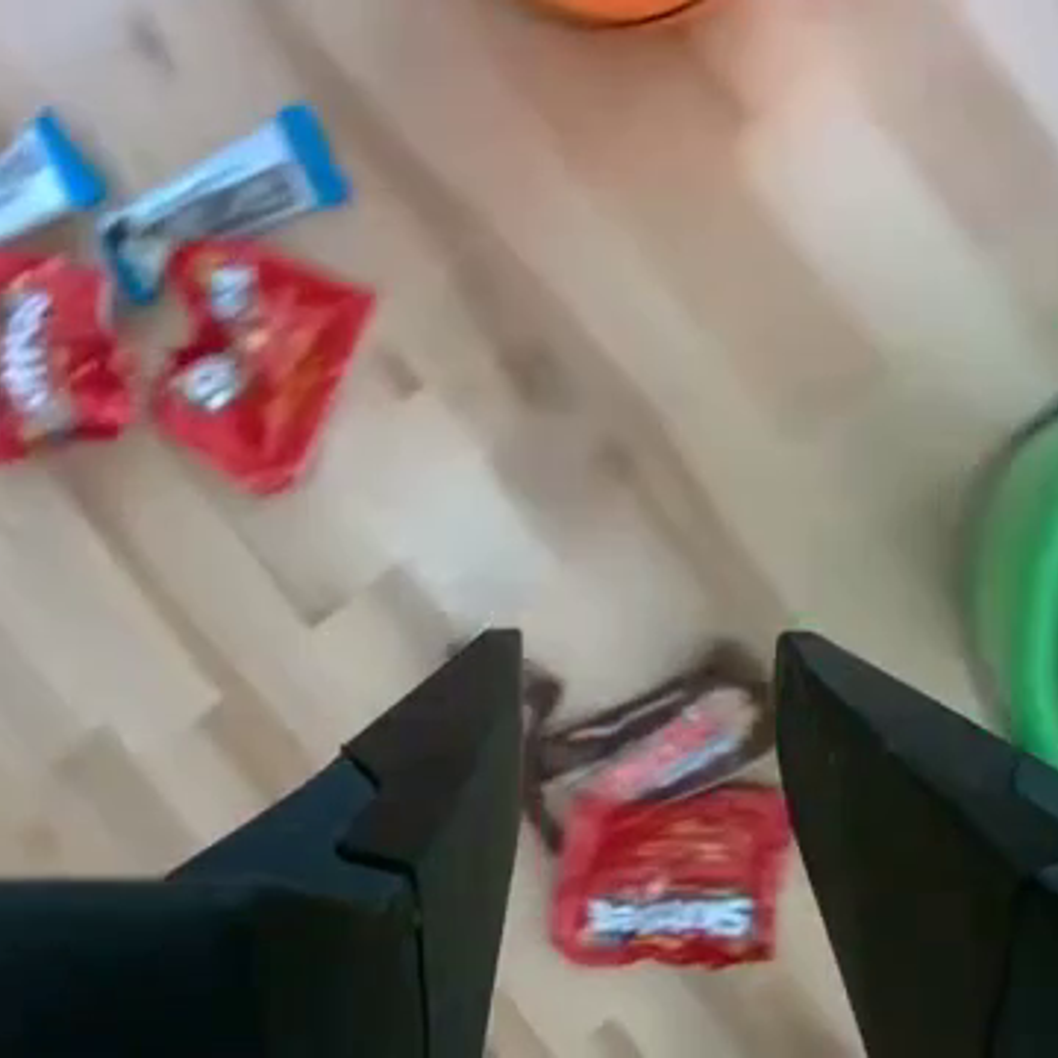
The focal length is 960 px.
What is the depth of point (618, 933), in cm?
34.0
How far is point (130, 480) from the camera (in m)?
0.350
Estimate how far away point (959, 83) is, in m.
0.318
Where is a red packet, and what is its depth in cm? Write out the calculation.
Pixel: (54, 354)
Edge pixels: (46, 256), (57, 441)
Size in the image = sqrt((57 - 46)^2 + (441 - 256)^2) = 185 px
Physical size: about 6.5 cm
Distance = focal length * physical size / size in the image = 960 * 6.5 / 185 = 33.7 cm
